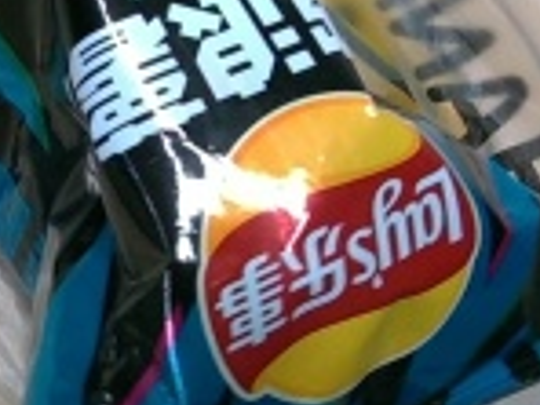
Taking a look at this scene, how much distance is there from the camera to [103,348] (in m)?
0.140

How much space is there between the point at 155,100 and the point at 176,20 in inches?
0.66

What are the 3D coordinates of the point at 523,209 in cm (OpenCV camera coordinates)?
(5.1, 0.1, 17.7)

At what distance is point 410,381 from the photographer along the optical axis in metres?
0.168

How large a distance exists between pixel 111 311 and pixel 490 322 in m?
0.078

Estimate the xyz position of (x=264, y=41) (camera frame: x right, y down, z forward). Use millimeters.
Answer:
(-1, -30, 148)

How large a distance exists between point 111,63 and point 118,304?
0.043 meters

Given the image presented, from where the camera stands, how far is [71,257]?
0.150 meters

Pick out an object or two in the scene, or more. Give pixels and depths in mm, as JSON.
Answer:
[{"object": "chip bag", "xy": [213, 213], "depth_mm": 138}]

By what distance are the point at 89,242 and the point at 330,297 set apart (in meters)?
0.045

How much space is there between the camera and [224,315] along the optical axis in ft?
0.451

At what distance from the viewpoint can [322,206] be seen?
0.145m

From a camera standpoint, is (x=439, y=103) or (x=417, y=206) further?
(x=439, y=103)

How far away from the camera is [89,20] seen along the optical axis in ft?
0.467

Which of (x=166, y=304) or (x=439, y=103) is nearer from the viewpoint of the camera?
(x=166, y=304)

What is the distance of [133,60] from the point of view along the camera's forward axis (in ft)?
0.462

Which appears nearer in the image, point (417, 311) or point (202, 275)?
point (202, 275)

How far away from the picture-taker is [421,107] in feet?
0.850
